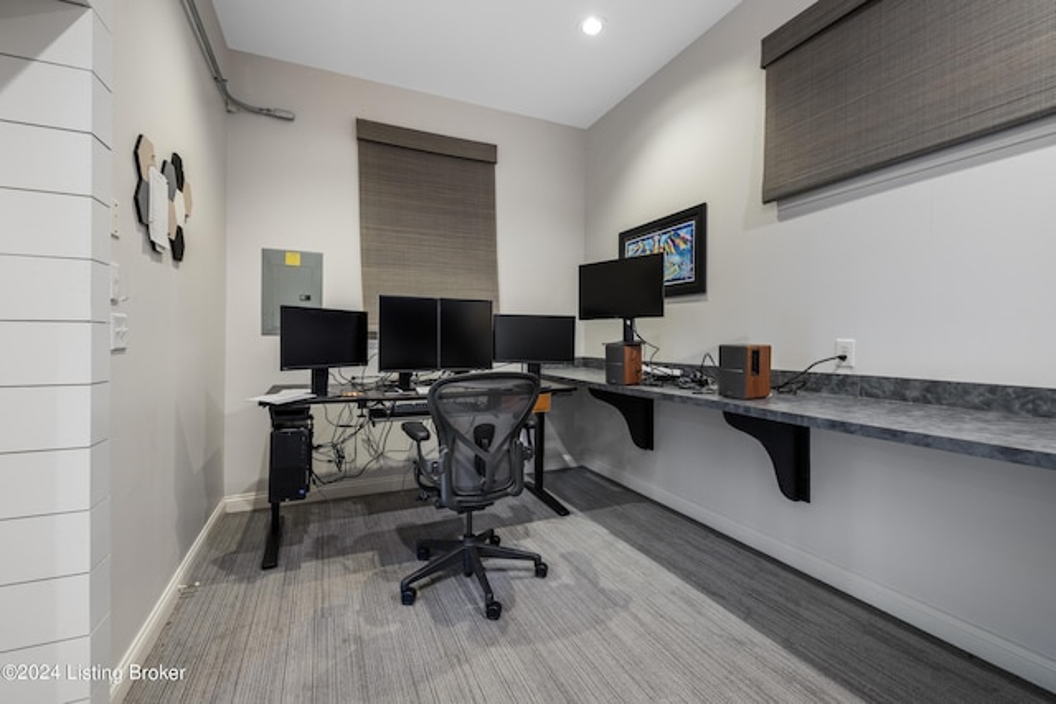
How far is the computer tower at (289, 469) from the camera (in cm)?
219.7
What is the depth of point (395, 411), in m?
2.267
